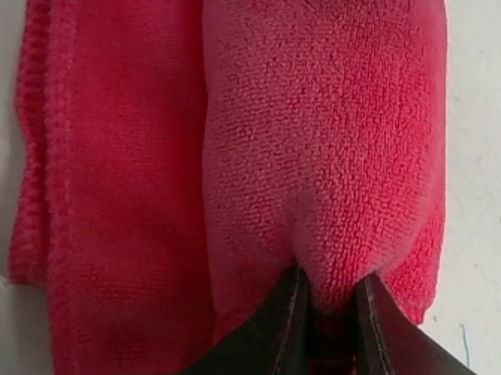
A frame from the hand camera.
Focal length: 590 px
How far apart sideways are the gripper tips and the pinkish-red towel at [314, 32], and in what direction? In mm, please. -> Left 4 mm.
Tell me how much farther the gripper must advance to line up with the pinkish-red towel at [314, 32]. In mm, please. -> 44 mm.
